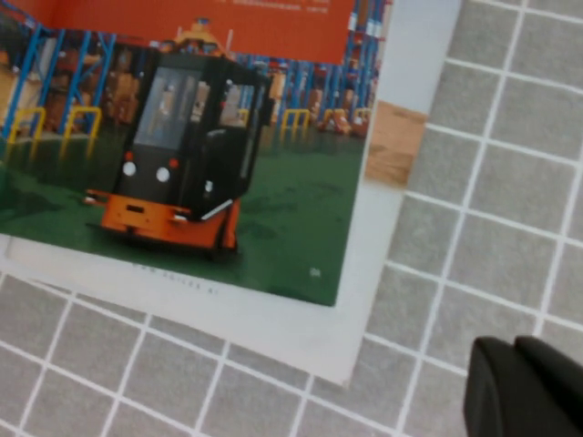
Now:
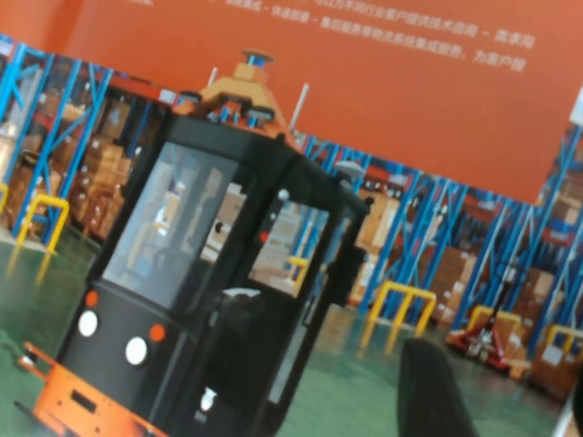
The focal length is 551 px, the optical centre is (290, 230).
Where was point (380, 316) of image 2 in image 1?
[286, 125]
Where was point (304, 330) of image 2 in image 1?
[252, 141]
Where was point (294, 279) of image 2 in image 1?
[242, 119]
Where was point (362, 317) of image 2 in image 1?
[278, 128]
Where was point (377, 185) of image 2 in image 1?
[274, 69]
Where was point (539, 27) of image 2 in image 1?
out of view
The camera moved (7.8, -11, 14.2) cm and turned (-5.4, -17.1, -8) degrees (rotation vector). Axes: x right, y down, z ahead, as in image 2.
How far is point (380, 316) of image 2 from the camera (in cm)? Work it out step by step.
In image 1: (286, 125)
Lens distortion: small
Without the rotation = (286, 125) rotated by (5.4, 17.1, 8) degrees = (477, 76)
Shift in y = 76 − 316 = -240 px
Pixels from centre = 76 − 230 = -154 px
Depth = (focal length × move down − pixels from centre × move ahead) ÷ shift = (551 × (-11) − (-154) × 14.2) ÷ (-240) = (-6061 − (-2186.8)) ÷ (-240) = -3874.2 ÷ (-240) = 16.1 cm
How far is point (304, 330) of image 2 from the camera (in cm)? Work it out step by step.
In image 1: (252, 141)
Lens distortion: small
Without the rotation = (252, 141) rotated by (5.4, 17.1, 8) degrees = (437, 90)
Shift in y = 90 − 330 = -240 px
Pixels from centre = 90 − 230 = -140 px
Depth = (focal length × move down − pixels from centre × move ahead) ÷ shift = (551 × (-11) − (-140) × 14.2) ÷ (-240) = (-6061 − (-1988)) ÷ (-240) = -4073 ÷ (-240) = 17.0 cm
